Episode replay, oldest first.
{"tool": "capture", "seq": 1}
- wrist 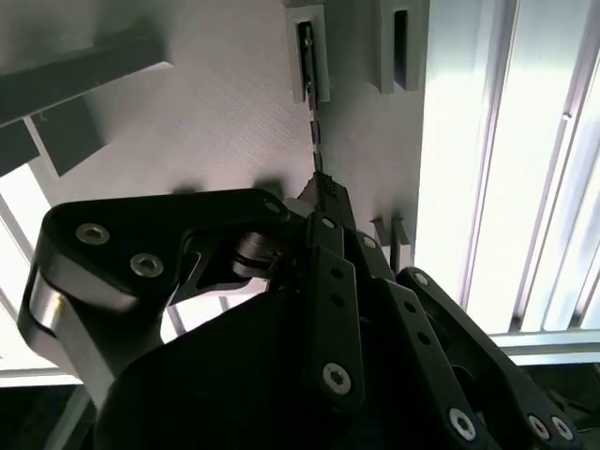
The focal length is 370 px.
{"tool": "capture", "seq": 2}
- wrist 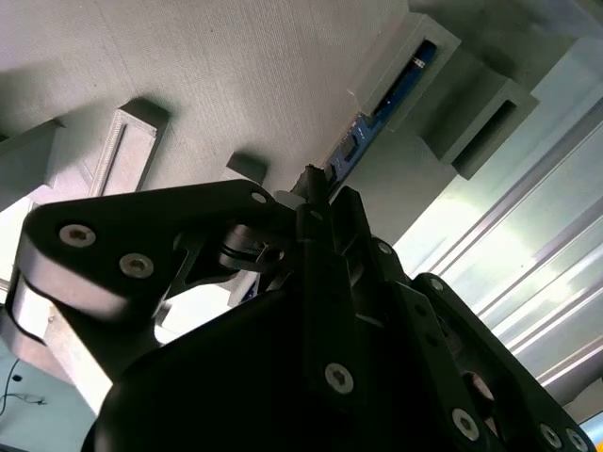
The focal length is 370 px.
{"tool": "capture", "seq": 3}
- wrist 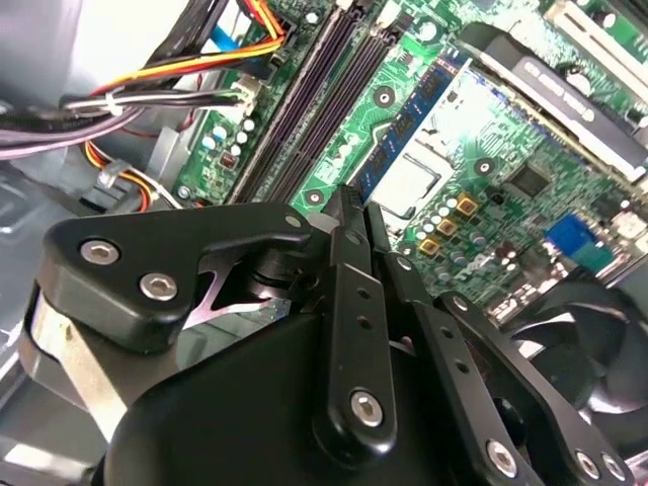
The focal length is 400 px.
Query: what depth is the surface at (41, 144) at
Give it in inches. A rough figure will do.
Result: 7 in
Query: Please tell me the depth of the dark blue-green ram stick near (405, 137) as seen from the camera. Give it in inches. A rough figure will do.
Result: 6 in
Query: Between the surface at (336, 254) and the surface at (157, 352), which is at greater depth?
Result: the surface at (336, 254)
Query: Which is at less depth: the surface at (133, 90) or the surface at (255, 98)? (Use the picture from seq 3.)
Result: the surface at (133, 90)
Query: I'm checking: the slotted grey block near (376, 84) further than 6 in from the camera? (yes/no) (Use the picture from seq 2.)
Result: no
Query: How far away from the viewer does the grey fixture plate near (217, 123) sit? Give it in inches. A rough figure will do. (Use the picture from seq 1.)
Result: 7 in
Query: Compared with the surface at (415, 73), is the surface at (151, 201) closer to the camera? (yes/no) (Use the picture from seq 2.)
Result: yes
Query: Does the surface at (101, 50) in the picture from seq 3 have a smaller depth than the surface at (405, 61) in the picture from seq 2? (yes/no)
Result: no
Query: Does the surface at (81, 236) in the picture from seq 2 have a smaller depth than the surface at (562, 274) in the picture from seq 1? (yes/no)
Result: yes
